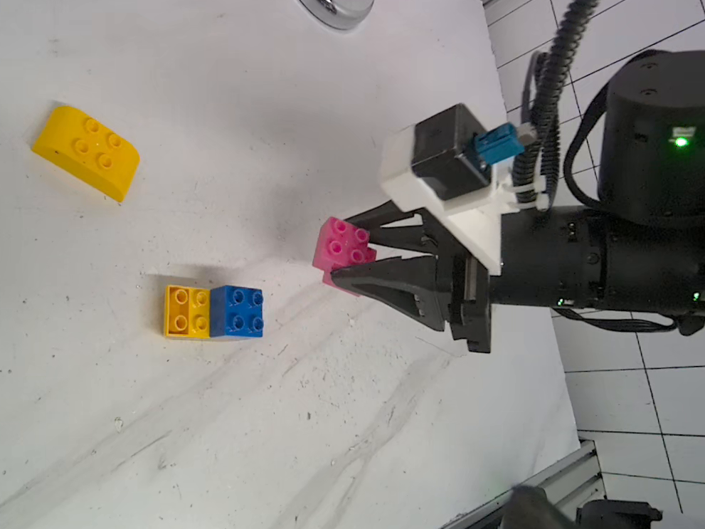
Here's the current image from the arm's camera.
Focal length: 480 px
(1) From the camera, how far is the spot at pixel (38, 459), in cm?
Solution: 23.8
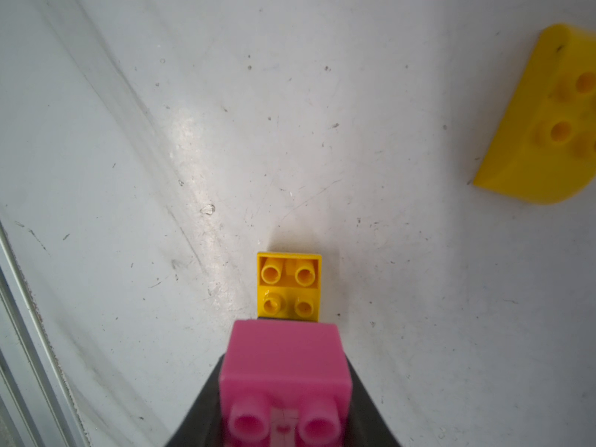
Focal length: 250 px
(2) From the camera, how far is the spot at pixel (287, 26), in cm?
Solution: 11.3
